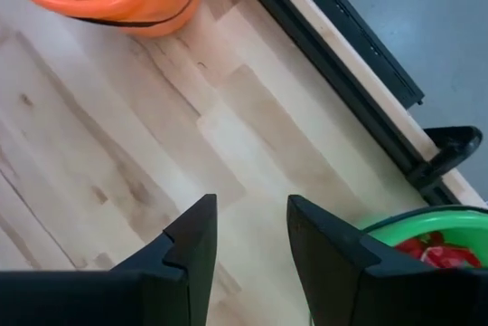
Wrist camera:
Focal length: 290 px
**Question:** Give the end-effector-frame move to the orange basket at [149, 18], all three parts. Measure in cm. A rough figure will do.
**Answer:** 8 to the left, then 8 up, then 17 forward

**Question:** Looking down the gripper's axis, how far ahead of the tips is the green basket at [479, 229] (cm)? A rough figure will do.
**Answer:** 7

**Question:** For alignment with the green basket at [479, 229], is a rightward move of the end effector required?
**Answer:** yes

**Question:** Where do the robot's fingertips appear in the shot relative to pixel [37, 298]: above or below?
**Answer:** above

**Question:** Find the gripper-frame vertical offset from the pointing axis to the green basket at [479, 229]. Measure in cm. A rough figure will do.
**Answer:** 6 down

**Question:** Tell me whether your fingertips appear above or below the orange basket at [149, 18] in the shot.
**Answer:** below

